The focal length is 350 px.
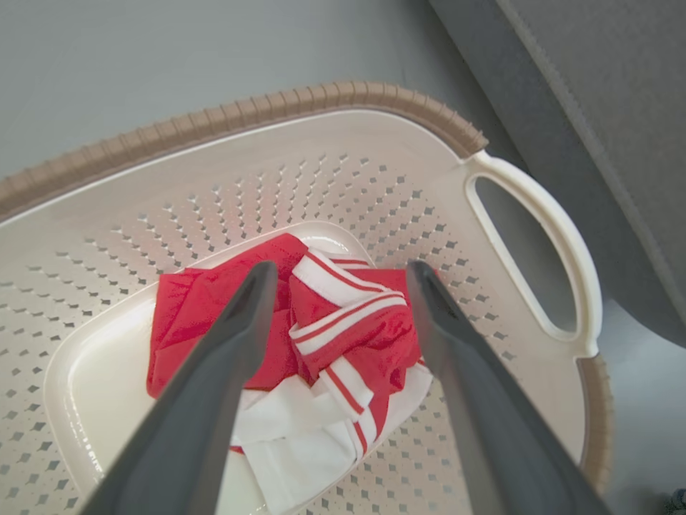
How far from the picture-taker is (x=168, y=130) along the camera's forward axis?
0.140m

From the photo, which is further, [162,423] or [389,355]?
[389,355]

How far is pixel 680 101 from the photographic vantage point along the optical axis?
0.181m

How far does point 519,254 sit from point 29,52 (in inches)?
18.76

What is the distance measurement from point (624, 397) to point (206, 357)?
17.11 inches

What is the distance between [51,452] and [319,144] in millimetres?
238

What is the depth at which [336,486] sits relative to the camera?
0.763ft

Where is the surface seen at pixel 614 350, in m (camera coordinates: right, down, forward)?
(0.281, 0.096, 0.346)

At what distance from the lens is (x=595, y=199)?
0.840 feet

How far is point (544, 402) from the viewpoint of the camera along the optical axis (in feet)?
0.582

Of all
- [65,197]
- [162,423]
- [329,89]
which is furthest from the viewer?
[329,89]

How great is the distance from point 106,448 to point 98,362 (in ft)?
0.182

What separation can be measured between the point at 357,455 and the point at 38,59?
0.392 metres

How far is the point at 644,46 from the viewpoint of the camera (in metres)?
0.184

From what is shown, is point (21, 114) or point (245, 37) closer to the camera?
point (21, 114)

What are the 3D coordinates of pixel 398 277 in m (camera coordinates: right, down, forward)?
(0.037, 0.013, 0.233)

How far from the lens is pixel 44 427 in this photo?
207 mm

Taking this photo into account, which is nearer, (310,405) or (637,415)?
(310,405)

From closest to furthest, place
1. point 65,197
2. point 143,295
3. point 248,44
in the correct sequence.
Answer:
point 65,197
point 143,295
point 248,44

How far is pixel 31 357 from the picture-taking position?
20.1 cm

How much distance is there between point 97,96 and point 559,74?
361mm

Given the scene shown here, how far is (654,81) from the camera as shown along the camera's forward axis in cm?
18.8

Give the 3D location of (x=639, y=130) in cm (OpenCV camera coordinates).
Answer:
(18.8, -8.0, 20.5)
